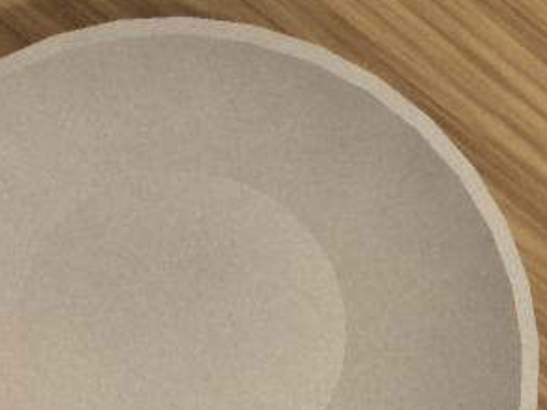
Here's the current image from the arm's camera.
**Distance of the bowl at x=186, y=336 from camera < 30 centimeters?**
yes

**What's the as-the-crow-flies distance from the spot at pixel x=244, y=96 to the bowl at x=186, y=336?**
5.6 centimeters

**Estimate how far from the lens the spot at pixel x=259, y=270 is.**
19.9 centimeters

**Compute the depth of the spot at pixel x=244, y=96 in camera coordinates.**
17.7 centimeters

